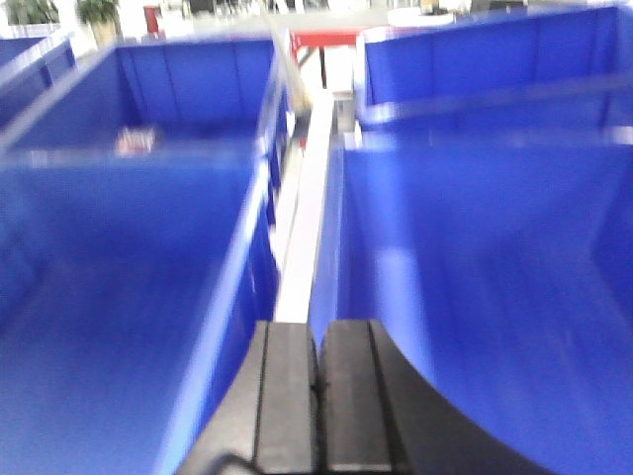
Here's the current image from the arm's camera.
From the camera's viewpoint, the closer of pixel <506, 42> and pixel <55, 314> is pixel <55, 314>.
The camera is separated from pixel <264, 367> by 94 millimetres.
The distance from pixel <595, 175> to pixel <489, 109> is 148 millimetres.
